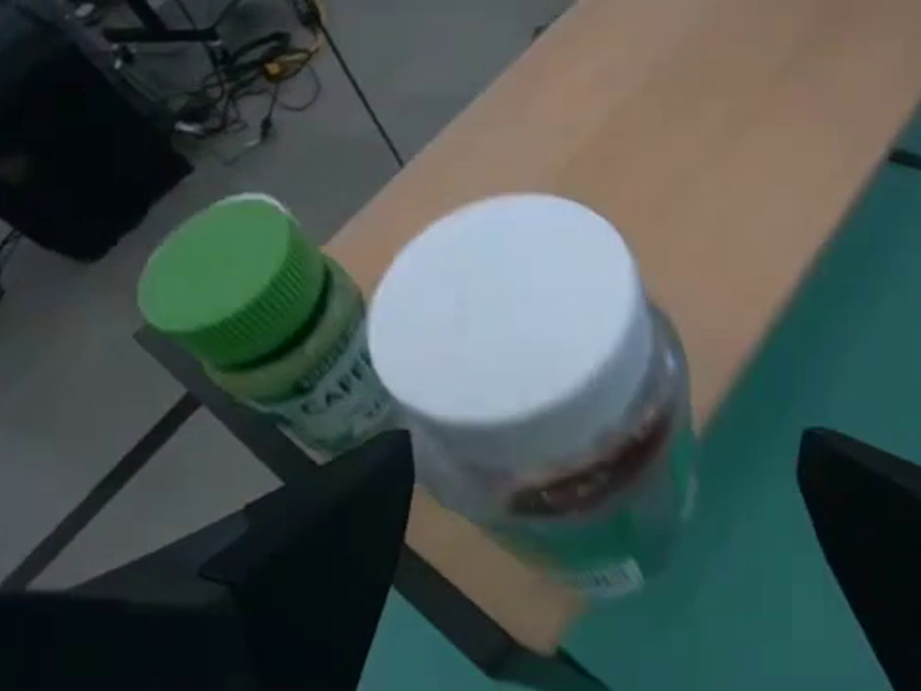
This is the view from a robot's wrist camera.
Q1. In this frame, does nudging the gripper right put more distance between it and the white cap seen at (511, 327)? Format: JSON
A1. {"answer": true}

Q2. In the picture, is the white cap seen at (511, 327) further left or further right than the bottle seen at (246, 296)? Format: JSON
A2. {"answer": "right"}

